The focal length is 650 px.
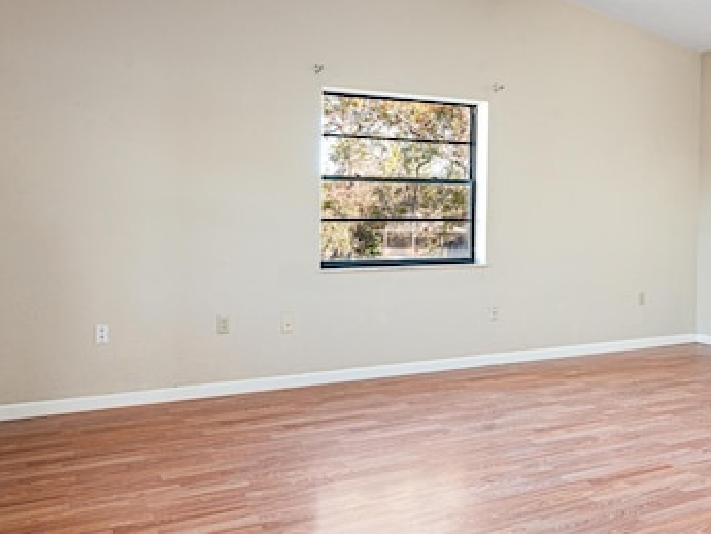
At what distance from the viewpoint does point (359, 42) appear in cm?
440

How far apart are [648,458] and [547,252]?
2265mm

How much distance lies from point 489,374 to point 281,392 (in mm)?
1561

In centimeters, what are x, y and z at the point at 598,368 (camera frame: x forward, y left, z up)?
(511, -183, -75)

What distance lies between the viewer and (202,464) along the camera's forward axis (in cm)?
308

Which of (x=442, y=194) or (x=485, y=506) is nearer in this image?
(x=485, y=506)

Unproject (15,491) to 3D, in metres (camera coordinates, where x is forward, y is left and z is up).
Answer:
(2.75, 1.42, -0.93)

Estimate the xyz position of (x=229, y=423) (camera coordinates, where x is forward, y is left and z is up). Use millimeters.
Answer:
(3648, 696, -853)

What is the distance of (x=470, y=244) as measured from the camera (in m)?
5.12

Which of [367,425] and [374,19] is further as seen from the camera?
[374,19]

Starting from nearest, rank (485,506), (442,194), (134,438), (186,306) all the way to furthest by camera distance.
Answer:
(485,506) → (134,438) → (186,306) → (442,194)

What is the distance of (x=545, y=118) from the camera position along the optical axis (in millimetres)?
5214

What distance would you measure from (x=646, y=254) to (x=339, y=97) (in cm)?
314

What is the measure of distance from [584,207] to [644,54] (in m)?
1.48

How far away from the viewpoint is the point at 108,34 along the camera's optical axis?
366cm

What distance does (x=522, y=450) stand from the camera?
11.1 feet

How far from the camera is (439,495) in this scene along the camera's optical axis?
283 centimetres

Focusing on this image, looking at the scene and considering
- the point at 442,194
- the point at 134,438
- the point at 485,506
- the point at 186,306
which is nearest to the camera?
the point at 485,506

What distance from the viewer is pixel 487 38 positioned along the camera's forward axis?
4.88 m

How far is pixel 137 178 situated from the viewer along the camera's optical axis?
12.5 ft

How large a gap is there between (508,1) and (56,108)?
3.36 m

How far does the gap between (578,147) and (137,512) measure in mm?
4318

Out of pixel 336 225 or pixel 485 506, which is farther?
pixel 336 225
